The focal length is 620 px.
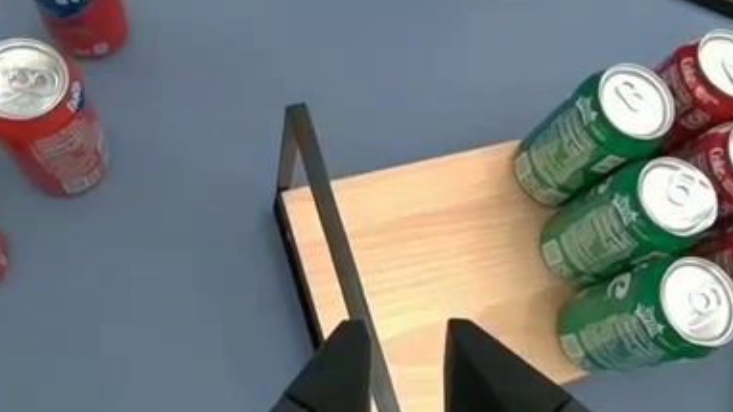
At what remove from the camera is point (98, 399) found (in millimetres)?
428

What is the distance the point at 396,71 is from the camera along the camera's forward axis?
0.573 metres

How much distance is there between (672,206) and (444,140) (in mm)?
221

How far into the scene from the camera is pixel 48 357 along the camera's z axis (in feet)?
1.410

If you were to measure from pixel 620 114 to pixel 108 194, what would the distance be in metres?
0.374

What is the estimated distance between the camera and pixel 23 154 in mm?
395

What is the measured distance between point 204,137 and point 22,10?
184 millimetres

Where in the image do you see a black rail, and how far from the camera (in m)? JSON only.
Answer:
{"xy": [336, 259], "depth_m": 0.318}

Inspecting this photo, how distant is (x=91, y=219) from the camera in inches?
18.45

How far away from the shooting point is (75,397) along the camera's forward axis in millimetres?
425

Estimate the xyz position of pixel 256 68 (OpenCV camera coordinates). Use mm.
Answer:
(-96, -119, 543)

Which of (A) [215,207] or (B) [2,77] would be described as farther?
(A) [215,207]

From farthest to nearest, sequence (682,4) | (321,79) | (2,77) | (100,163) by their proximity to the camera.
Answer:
(682,4) > (321,79) > (100,163) > (2,77)

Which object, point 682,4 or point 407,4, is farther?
point 682,4

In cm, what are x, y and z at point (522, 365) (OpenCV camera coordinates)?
(2.1, 2.2, 8.4)

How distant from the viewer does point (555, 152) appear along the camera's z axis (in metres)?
0.448

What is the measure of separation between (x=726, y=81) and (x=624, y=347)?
197 mm

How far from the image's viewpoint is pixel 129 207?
478 millimetres
